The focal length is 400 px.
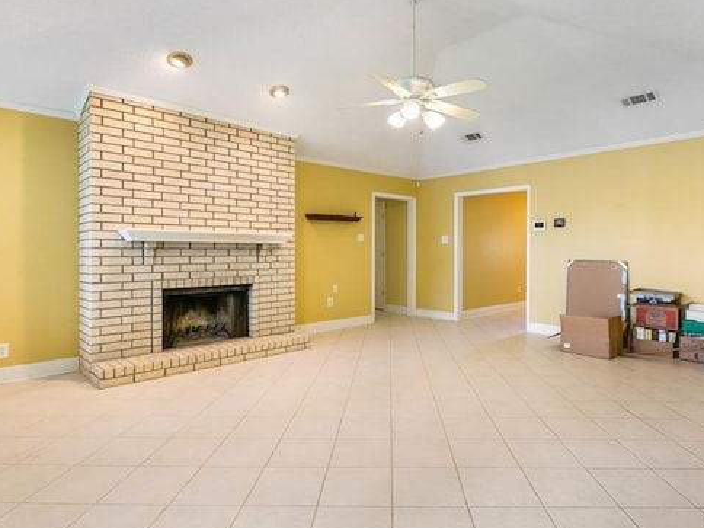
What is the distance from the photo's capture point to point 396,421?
2.92 m

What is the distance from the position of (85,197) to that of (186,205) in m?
0.89

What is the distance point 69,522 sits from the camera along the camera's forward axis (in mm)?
1973

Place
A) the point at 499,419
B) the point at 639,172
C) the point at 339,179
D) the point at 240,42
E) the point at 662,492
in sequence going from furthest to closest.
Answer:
the point at 339,179, the point at 639,172, the point at 240,42, the point at 499,419, the point at 662,492

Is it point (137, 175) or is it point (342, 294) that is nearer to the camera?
point (137, 175)

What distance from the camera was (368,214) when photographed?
667 centimetres

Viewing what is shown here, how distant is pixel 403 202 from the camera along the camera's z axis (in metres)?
7.69

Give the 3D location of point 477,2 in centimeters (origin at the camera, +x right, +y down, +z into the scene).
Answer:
(107, -220, 326)

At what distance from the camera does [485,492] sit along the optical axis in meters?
2.03

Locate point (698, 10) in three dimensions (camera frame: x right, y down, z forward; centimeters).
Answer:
(235, -172, 249)

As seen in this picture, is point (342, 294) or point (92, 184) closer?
point (92, 184)

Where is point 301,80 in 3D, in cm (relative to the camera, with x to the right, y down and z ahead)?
(-52, -197, 435)

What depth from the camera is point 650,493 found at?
6.36ft

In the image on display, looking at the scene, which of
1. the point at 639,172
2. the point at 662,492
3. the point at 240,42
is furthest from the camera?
the point at 639,172

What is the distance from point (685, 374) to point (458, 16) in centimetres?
408

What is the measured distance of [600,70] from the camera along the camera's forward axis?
149 inches

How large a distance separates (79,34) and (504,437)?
442 centimetres

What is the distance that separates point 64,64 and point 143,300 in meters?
2.20

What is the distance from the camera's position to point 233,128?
483 centimetres

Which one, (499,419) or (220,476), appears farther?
(499,419)

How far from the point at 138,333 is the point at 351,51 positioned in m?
3.51

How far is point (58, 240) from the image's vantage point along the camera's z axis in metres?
4.30

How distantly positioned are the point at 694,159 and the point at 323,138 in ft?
14.7
